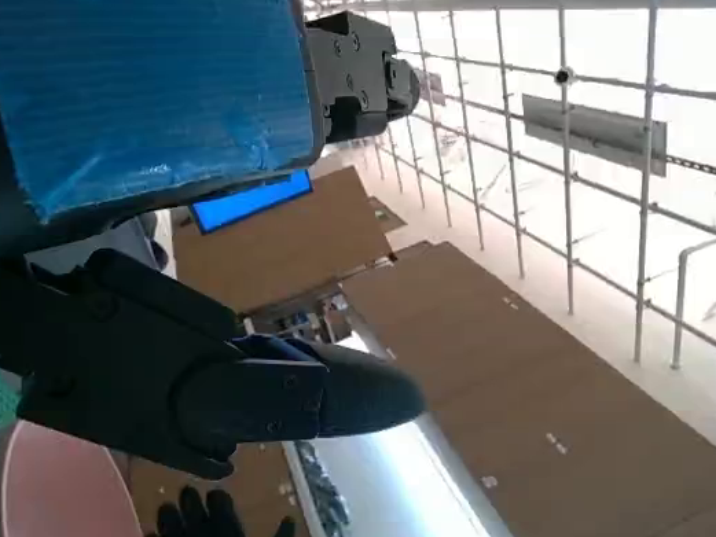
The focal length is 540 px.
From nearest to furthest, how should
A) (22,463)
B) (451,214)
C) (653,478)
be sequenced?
(22,463) < (653,478) < (451,214)

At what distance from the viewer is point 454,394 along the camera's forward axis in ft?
9.563

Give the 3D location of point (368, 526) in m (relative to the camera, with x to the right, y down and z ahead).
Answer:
(0.054, 1.291, 2.656)

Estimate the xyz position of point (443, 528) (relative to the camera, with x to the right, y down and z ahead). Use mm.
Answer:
(409, 1252, 2576)

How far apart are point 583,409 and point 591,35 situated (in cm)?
216.4

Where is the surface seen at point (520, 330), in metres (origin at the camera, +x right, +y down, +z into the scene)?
(0.952, 0.366, 3.218)

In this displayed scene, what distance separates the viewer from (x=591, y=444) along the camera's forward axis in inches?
98.78

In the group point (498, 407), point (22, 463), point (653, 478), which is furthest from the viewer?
point (498, 407)

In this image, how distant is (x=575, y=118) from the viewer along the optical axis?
360.5 cm

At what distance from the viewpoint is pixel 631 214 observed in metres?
3.533

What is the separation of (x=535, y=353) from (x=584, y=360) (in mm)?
253

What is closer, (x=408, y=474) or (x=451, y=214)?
(x=408, y=474)

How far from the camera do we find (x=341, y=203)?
14.620 feet

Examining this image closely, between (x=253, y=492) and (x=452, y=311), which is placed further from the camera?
(x=452, y=311)

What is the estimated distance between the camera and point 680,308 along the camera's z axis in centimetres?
326.2

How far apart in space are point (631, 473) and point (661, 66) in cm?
210.0

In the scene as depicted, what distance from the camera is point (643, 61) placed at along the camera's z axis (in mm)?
3034

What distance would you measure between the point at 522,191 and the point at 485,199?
1.404ft

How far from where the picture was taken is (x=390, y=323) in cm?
349.7

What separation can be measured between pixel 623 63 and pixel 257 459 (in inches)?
117.16

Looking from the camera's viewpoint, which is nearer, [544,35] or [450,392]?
[450,392]

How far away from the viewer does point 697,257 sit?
125.16 inches

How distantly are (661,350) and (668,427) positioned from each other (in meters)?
0.927
